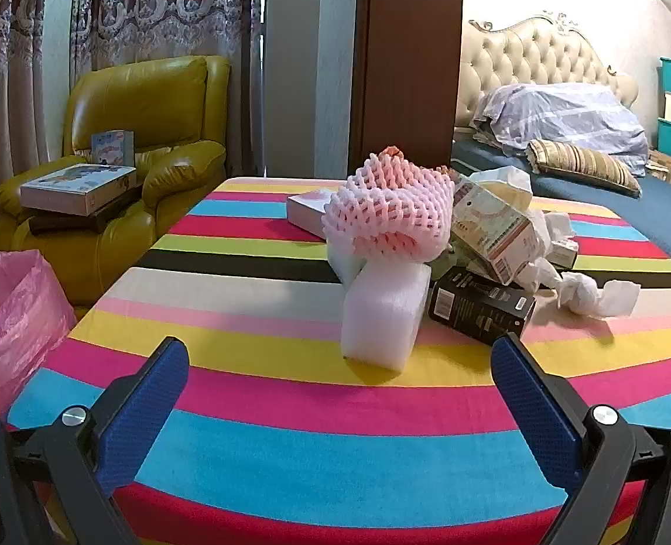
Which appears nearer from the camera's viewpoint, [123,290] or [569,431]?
[569,431]

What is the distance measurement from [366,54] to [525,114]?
125.7 centimetres

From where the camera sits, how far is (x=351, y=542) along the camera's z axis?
0.496ft

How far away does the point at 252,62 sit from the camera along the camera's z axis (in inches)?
60.71

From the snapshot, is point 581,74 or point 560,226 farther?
point 581,74

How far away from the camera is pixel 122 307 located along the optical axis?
0.31m

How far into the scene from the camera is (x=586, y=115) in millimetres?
1537

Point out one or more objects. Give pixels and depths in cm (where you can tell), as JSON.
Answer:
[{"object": "pink foam fruit net", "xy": [392, 220]}, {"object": "round rainbow-striped worktop", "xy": [339, 455], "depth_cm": 20.1}, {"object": "white foam block", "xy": [383, 314], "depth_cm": 23.8}]

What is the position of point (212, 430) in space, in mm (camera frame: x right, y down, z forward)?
(-80, 104, 210)

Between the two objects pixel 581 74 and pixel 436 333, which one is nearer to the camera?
pixel 436 333

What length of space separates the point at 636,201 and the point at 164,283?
1691 millimetres

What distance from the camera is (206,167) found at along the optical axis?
1041mm

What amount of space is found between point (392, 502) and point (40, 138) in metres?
1.82

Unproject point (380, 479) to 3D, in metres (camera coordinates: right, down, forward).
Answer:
(0.026, 0.122, 0.186)

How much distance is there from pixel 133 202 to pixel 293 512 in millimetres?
1293

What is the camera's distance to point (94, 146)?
1169 millimetres

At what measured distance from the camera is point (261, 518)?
0.527 ft

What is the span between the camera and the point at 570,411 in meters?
0.07
